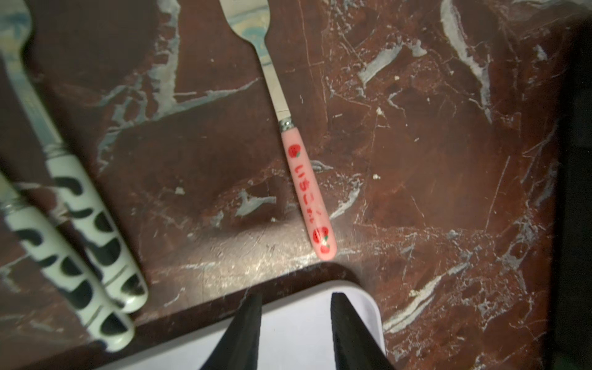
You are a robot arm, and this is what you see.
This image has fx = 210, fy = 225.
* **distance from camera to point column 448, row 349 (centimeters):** 19.2
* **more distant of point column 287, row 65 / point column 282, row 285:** point column 282, row 285
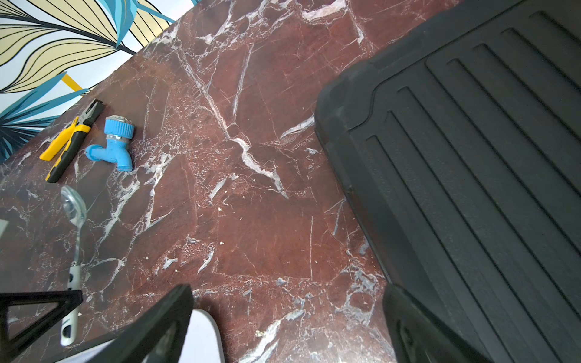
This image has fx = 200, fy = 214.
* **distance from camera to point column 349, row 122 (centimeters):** 15.2
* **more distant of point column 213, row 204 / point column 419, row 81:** point column 213, row 204
